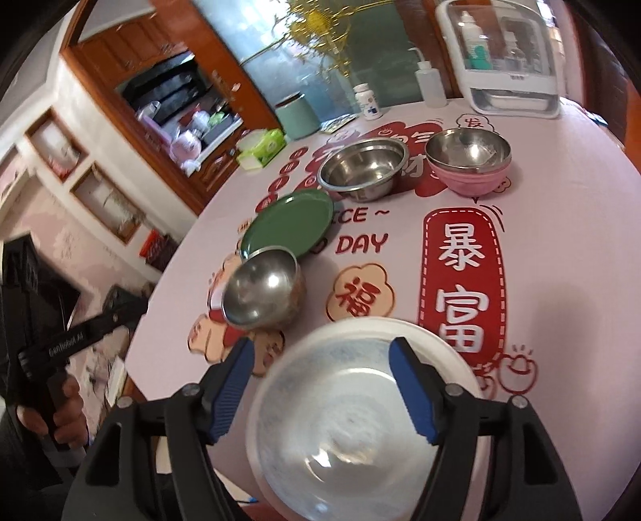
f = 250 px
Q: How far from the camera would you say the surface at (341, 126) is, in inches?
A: 23.3 in
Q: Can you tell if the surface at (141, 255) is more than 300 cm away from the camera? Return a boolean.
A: False
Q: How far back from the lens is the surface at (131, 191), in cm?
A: 125.9 cm
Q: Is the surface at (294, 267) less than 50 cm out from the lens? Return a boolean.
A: True
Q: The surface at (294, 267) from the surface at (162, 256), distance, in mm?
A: 1403 mm
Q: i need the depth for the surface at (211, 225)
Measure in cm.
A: 58.3 cm
